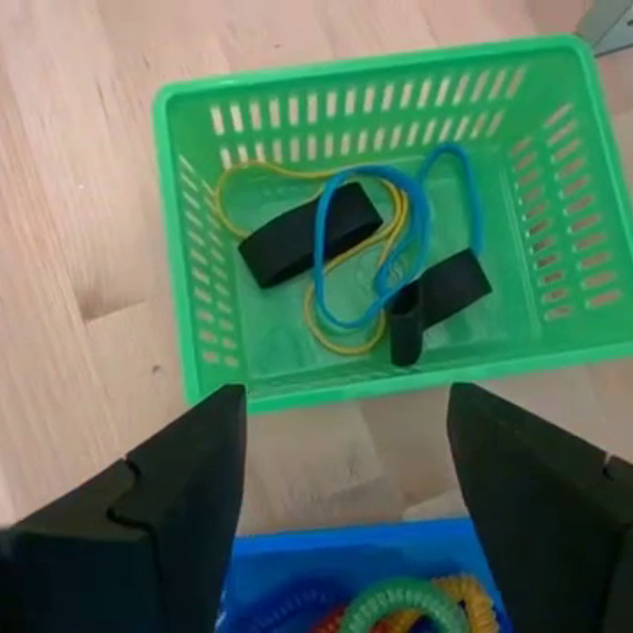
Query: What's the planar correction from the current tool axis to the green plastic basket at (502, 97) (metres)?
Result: 0.07 m right, 0.06 m up
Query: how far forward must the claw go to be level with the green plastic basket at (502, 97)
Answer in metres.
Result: about 0.14 m
